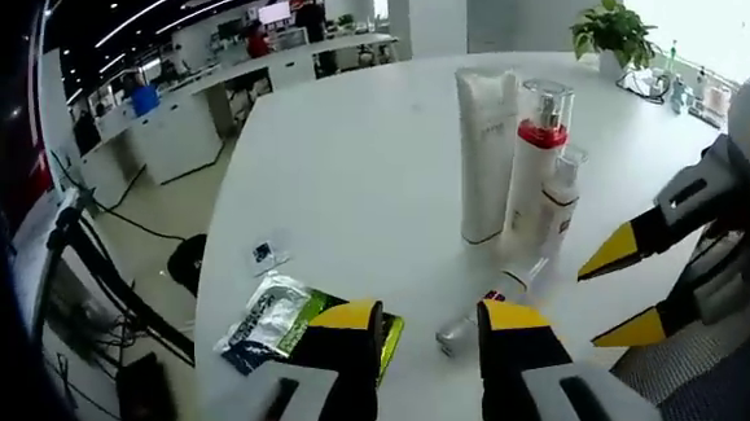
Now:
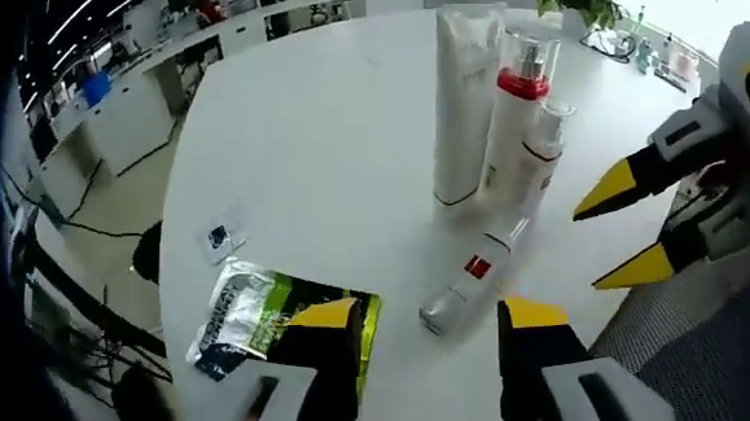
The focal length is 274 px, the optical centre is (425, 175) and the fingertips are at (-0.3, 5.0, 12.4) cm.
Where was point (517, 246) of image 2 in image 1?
[534, 284]
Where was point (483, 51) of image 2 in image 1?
[500, 107]
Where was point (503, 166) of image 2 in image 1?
[525, 210]
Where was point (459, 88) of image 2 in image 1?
[478, 142]
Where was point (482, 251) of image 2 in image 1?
[499, 287]
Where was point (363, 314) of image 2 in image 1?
[385, 327]
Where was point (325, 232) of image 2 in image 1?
[362, 259]
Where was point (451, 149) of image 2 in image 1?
[474, 195]
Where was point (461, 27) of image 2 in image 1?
[479, 86]
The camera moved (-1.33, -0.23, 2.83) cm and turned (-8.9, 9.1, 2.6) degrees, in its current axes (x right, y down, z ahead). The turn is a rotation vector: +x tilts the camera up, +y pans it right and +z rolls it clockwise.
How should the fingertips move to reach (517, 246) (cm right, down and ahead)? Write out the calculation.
Same point in image 1: (534, 284)
Lens distortion: too large to triangulate
Depth by eye ~ 23.3 cm
Right of the camera ~ 8.4 cm
Down from the camera ~ 6.4 cm
Offset = (right, down, depth) - fingertips = (8.4, 6.4, 23.3) - (-0.3, 5.0, 12.4) = (8.7, 1.4, 10.9) cm
Is that point where the fingertips would close? no
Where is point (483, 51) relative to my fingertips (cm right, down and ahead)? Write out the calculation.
Same point in image 1: (500, 107)
Lens distortion: small
With the camera's turn undone = (500, 107) rotated by (8.9, -9.1, -2.6) degrees = (453, 60)
Parallax in x = 453 - 483 = -30 px
Pixels from centre = 453 - 425 = 28 px
Depth = (focal length * move right - pixels from centre * move ahead) / parallax = (274 * (-1.33) - 28 * 2.83) / (-30) = (-364.42 - 79.24) / (-30) = -443.66 / (-30) = 14.8 cm
Right of the camera ~ 3.5 cm
Down from the camera ~ -7.4 cm
Offset = (right, down, depth) - fingertips = (3.5, -7.4, 14.8) - (-0.3, 5.0, 12.4) = (3.8, -12.4, 2.4) cm
Is that point where the fingertips would close? no
